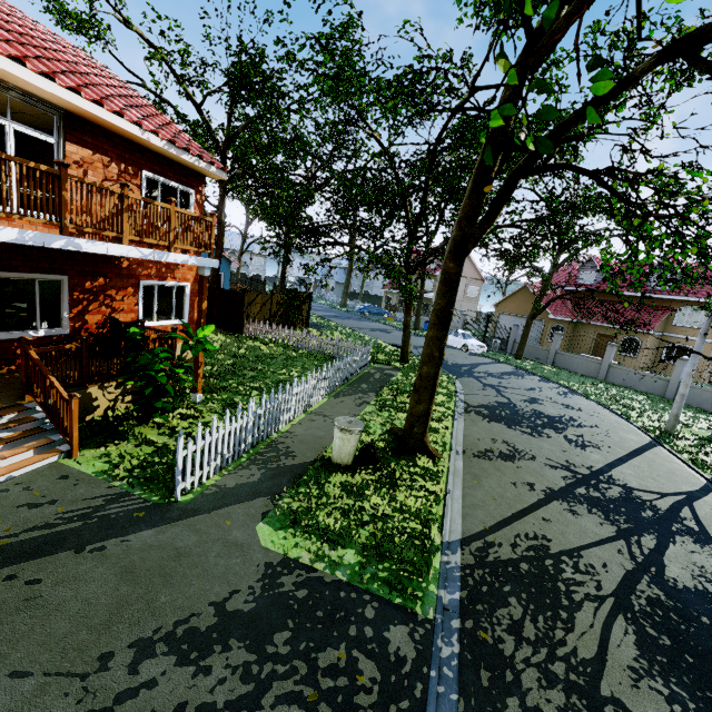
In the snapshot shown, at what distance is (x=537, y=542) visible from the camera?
629 centimetres

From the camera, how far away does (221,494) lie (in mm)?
6094

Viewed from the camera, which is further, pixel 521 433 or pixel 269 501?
pixel 521 433

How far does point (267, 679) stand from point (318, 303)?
52713 millimetres

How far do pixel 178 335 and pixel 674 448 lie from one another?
1581cm

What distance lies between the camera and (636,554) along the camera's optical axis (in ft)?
20.8

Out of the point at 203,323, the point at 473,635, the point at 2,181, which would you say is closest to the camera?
the point at 473,635

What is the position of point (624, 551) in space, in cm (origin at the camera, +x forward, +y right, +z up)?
(639, 483, -351)

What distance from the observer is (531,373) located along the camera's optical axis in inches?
894

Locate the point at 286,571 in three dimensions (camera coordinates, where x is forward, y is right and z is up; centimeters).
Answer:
(476, -93, -288)

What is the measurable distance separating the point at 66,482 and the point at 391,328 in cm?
3100

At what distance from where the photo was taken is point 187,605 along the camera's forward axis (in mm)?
4062

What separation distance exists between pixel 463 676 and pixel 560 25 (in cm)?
971

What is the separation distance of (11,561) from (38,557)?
0.25 metres

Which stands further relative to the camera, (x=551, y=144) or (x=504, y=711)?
(x=504, y=711)

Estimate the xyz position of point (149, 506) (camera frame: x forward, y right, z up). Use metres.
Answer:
(5.51, -3.20, -2.33)

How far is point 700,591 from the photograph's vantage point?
224 inches

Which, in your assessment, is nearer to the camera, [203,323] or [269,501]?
[269,501]

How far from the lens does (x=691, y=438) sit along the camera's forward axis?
43.4 feet

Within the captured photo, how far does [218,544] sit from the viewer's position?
197 inches

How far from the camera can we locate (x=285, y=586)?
4.53 metres

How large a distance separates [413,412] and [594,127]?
6983 mm

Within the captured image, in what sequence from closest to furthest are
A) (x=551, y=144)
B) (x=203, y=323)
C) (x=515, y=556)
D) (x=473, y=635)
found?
1. (x=551, y=144)
2. (x=473, y=635)
3. (x=515, y=556)
4. (x=203, y=323)
